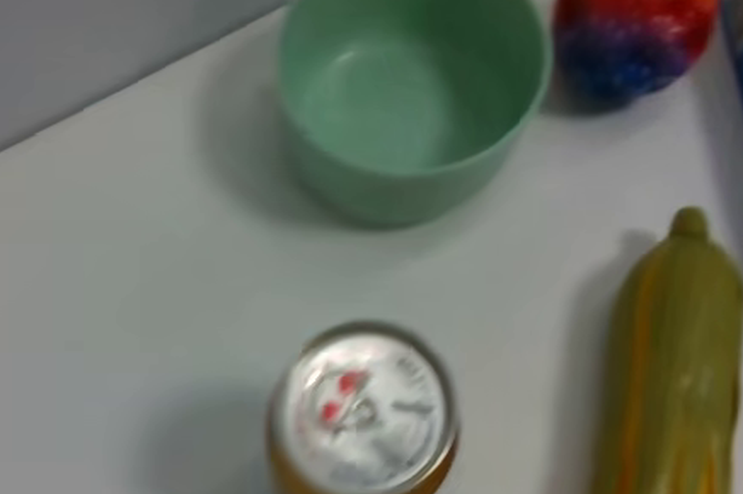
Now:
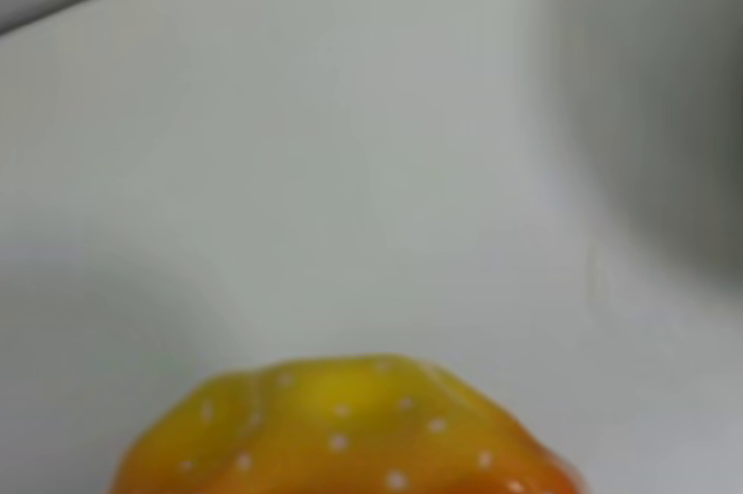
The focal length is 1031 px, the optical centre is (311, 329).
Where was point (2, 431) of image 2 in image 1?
out of view
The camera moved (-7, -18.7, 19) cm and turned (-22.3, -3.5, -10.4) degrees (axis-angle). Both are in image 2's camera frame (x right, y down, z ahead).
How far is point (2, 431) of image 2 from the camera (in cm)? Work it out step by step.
Match in image 1: out of view, so can't triangulate
Estimated depth ≈ 19.9 cm
